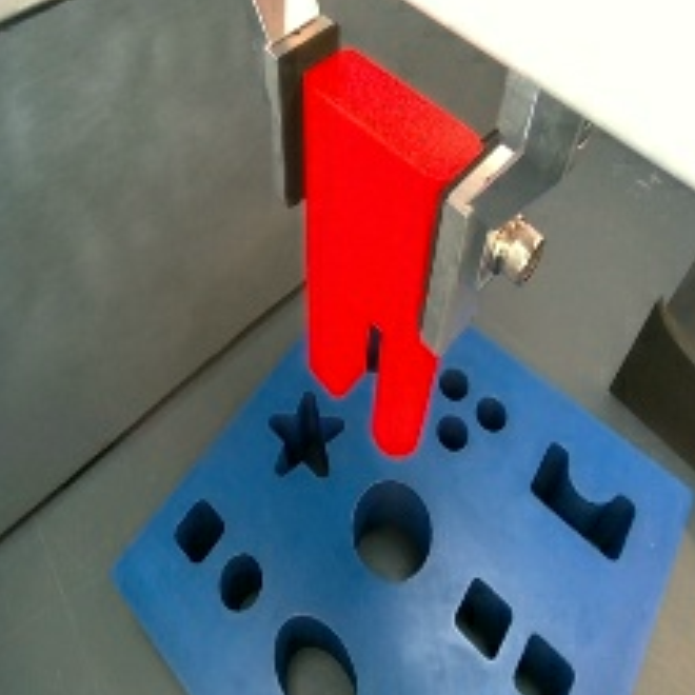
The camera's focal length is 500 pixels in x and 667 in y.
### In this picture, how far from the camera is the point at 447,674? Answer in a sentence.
Along the camera's viewing axis, the point at 447,674 is 236 mm out.

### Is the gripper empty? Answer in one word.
No

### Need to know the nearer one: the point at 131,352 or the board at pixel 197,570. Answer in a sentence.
Of the point at 131,352 and the board at pixel 197,570, the shallower in depth is the board at pixel 197,570.

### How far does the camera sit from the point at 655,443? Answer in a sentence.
The photo places the point at 655,443 at a depth of 347 mm.

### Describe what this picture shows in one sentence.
A metal gripper holds a red block with two prongs above a blue board that has holes of various shapes, including a star, circles and rounded squares.

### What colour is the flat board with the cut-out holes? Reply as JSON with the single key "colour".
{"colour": "blue"}

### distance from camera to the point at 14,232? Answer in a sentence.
The point at 14,232 has a depth from the camera of 311 mm.

